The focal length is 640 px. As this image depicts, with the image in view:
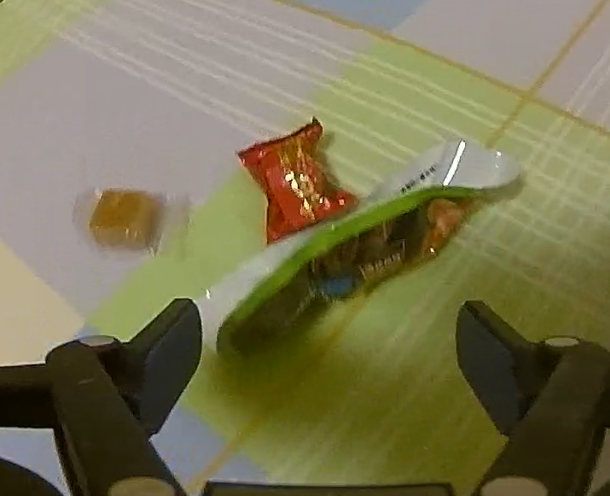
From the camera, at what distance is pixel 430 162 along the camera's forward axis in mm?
212

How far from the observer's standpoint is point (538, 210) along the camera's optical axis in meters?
0.217

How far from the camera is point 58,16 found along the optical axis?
31.6 cm

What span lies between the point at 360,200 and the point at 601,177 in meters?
0.091

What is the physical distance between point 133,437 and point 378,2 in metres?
0.258

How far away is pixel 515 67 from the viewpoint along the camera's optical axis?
0.253 metres

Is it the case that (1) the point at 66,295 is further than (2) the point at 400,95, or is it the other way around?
(2) the point at 400,95

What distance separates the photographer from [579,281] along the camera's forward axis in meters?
0.200

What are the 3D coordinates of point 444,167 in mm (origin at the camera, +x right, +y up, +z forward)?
(45, 26, 204)

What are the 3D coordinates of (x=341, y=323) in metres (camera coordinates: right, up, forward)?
(0.012, -0.024, 0.206)

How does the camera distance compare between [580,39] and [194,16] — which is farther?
[194,16]

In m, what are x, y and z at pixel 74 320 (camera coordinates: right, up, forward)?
(-0.083, -0.028, 0.219)

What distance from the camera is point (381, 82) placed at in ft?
0.848

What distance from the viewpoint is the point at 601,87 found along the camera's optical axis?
0.792 ft

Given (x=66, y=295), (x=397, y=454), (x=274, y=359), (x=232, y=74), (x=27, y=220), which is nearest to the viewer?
(x=397, y=454)

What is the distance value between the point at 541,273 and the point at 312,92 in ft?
0.395

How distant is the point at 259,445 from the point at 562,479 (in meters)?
0.135

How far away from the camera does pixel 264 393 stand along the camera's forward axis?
0.647 ft

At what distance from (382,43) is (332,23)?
0.028m

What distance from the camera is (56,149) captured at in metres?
0.264

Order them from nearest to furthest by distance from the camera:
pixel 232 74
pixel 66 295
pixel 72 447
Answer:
1. pixel 72 447
2. pixel 66 295
3. pixel 232 74

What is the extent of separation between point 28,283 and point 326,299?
4.50 inches

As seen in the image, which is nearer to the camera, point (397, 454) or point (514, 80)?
point (397, 454)
